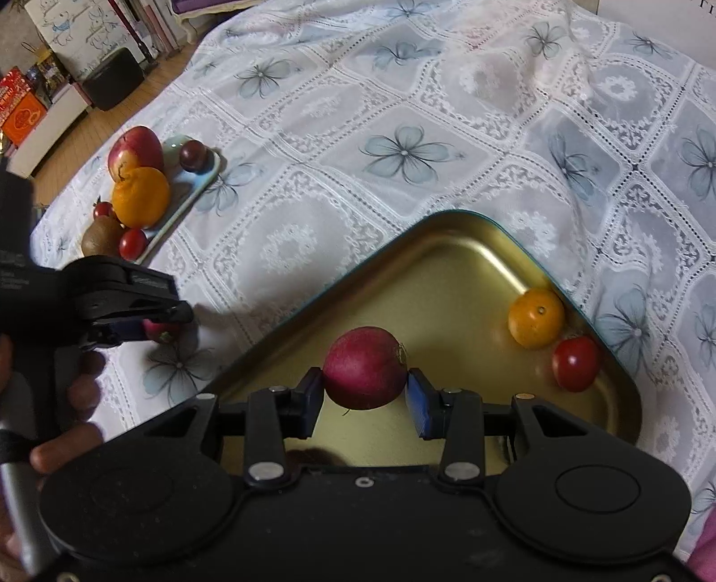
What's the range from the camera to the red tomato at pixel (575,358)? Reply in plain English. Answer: Maybe 0.171 m.
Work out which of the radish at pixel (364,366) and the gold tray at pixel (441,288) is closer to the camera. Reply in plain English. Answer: That would be the radish.
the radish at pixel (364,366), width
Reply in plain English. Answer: Around 0.033 m across.
